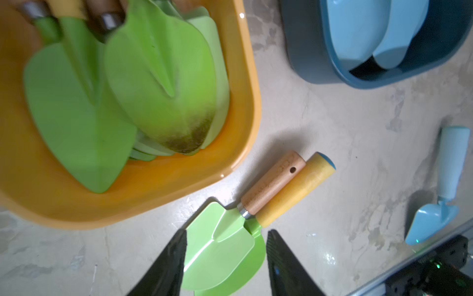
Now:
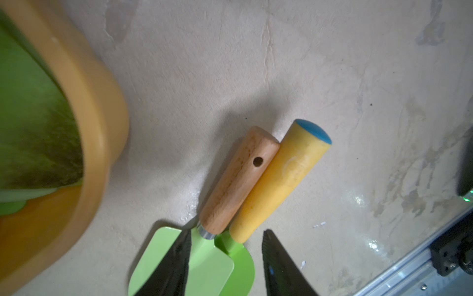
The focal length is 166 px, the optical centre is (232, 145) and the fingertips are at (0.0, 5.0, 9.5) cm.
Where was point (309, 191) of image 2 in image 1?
[309, 206]
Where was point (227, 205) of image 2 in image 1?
[266, 194]
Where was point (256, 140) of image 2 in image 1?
[294, 156]
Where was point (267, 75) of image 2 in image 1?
[301, 122]
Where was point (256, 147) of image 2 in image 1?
[294, 160]
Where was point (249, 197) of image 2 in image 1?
[279, 193]
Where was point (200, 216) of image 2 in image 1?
[242, 200]
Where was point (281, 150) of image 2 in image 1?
[306, 167]
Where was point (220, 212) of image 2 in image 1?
[260, 197]
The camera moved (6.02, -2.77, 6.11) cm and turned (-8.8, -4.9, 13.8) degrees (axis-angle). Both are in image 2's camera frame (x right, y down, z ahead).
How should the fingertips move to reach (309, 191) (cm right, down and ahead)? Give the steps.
Same point in image 1: (309, 206)
Lens distortion: small, but non-square pixels can throw off triangulation
Depth by eye ~ 15.7 cm
Right of the camera ~ 7.3 cm
Down from the camera ~ 4.2 cm
From the fingertips = (right, down, depth) - fingertips = (7.3, 4.2, 15.7) - (0.0, 5.0, 9.5) = (7.3, -0.8, 6.2) cm
Between the fingers? no
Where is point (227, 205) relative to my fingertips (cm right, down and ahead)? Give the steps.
Same point in image 1: (266, 194)
Lens distortion: small
Corrected for the turn = (266, 194) rotated by (8.8, 4.9, -13.8) degrees = (287, 157)
Parallax in x = 287 - 227 = 60 px
Pixels from centre = 287 - 232 = 55 px
Depth = (focal length * move right - pixels from centre * move ahead) / parallax = (166 * 6.02 - 55 * 6.11) / 60 = (999.32 - 336.05) / 60 = 663.27 / 60 = 11.1 cm
Right of the camera ~ -0.3 cm
Down from the camera ~ 3.8 cm
From the fingertips = (right, down, depth) - fingertips = (-0.3, 3.8, 11.1) - (0.0, 5.0, 9.5) = (-0.3, -1.2, 1.6) cm
Between the fingers? no
